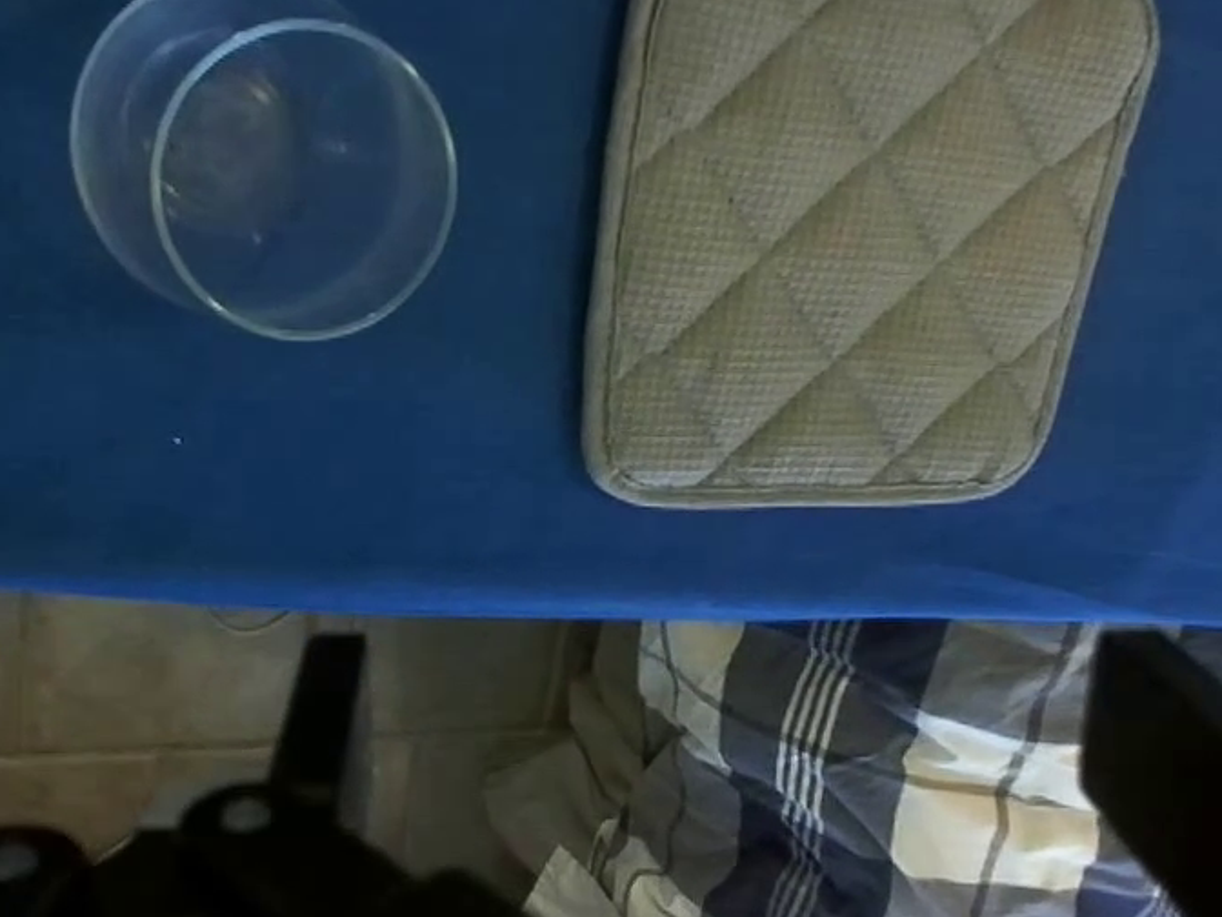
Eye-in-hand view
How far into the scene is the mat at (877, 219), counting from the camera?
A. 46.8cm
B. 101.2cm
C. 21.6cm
A.
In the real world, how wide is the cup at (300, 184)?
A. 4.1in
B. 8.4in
A.
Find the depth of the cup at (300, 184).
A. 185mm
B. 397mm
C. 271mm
B.
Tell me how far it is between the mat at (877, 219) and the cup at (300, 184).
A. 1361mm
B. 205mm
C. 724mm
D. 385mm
B.
